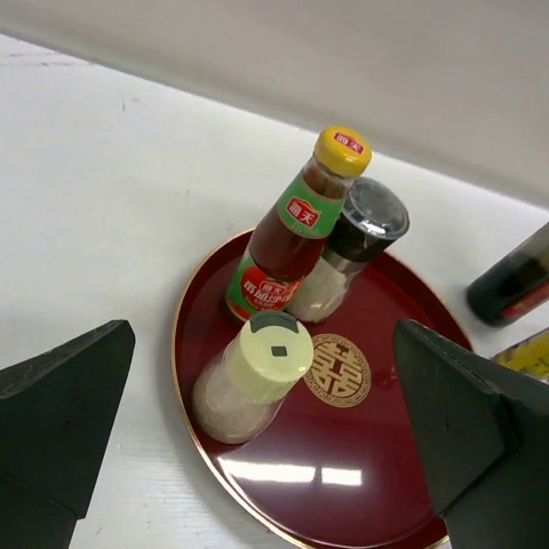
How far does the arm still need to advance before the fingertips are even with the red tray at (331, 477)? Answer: Approximately 1.8 centimetres.
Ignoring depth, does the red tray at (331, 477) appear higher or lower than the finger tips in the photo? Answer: Lower.
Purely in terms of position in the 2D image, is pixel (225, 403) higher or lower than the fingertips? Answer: Lower.
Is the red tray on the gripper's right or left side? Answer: Right.
